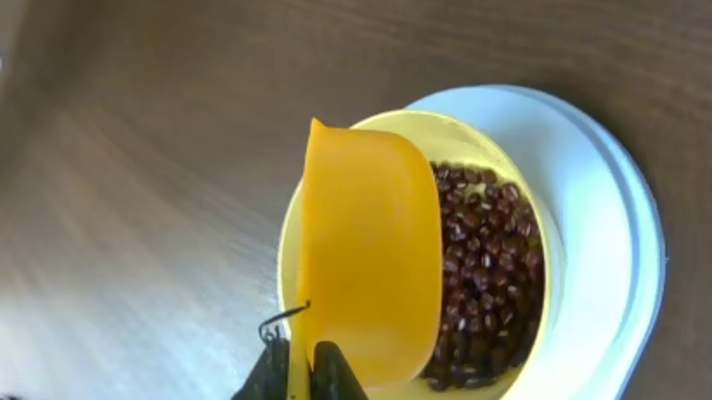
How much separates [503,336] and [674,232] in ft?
0.27

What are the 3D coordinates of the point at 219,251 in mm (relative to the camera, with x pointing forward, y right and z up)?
(416, -103, -38)

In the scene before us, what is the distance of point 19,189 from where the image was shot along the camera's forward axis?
69.7 cm

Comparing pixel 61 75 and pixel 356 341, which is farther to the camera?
pixel 61 75

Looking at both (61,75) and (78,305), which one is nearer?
(78,305)

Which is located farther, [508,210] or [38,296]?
[38,296]

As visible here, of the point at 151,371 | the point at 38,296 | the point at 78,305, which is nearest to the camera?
the point at 151,371

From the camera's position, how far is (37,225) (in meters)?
0.64

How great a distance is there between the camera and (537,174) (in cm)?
22.7

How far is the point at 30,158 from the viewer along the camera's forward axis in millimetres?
683

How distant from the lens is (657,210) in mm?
238

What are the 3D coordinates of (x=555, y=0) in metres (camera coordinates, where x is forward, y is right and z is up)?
(0.274, 0.096, 0.097)

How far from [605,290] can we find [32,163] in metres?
0.69

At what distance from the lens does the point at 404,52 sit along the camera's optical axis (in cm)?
32.9

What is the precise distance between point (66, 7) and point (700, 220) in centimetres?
71.6

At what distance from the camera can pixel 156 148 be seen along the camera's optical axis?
1.610 feet

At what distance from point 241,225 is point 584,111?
0.24 meters

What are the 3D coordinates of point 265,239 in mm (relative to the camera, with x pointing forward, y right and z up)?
(386, -63, -27)

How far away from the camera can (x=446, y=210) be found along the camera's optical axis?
0.24m

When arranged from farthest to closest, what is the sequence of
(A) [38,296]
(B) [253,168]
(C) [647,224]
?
(A) [38,296] → (B) [253,168] → (C) [647,224]

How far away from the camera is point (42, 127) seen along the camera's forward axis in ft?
2.20

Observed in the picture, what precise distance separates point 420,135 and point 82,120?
19.61 inches

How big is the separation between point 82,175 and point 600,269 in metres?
0.53
